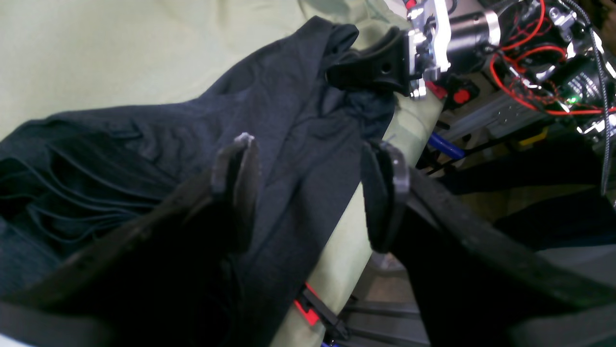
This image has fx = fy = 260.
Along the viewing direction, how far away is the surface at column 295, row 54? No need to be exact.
28 centimeters.
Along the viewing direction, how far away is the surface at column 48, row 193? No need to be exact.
15 centimeters.
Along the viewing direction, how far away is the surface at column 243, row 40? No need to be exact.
27 centimeters.
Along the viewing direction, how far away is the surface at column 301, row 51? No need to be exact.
28 centimeters.
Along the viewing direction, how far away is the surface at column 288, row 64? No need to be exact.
27 centimeters.
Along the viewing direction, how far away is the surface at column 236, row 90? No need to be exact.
24 centimeters.
